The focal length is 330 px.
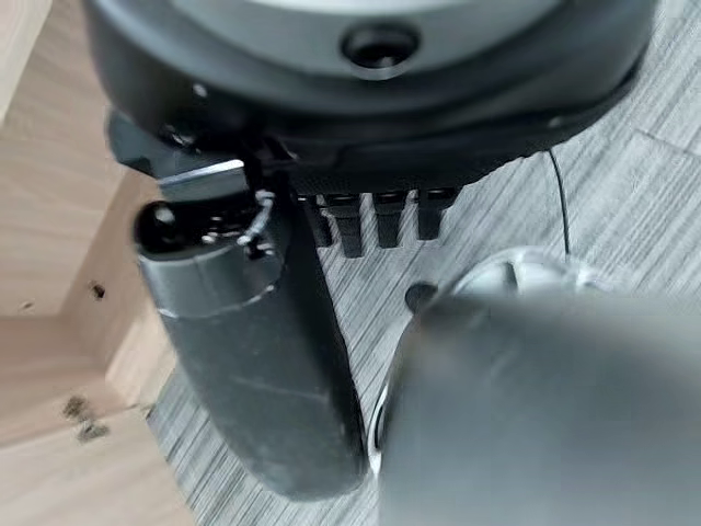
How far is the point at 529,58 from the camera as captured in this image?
43mm

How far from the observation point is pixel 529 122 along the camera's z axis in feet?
0.17

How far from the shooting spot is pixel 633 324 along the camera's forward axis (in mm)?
71

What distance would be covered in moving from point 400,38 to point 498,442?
0.248 ft

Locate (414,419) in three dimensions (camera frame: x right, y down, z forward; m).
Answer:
(0.018, 0.040, 0.092)

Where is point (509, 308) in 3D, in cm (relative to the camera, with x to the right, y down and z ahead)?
(4.6, 1.0, 9.6)

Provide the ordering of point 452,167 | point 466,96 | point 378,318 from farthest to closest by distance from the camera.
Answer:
point 378,318
point 452,167
point 466,96

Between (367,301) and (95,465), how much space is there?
1.874ft

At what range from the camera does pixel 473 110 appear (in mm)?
48

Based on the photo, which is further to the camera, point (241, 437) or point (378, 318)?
point (378, 318)

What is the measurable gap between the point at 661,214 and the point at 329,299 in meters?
0.59

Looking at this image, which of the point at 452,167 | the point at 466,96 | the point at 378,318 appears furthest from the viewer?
the point at 378,318

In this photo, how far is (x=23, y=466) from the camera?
1.669 ft

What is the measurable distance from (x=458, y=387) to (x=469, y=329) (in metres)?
0.02

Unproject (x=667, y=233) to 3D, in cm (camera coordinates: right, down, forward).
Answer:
(43.6, -5.6, 45.3)

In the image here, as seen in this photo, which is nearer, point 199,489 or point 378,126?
point 378,126

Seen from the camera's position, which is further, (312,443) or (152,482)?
(152,482)

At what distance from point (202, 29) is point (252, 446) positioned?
72 mm

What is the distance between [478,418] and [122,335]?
28.59 inches

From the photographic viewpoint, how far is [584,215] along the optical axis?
1.580 ft

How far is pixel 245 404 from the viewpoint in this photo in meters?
0.06

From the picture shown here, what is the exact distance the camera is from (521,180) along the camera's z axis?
507mm

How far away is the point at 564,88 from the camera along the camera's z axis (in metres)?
0.05
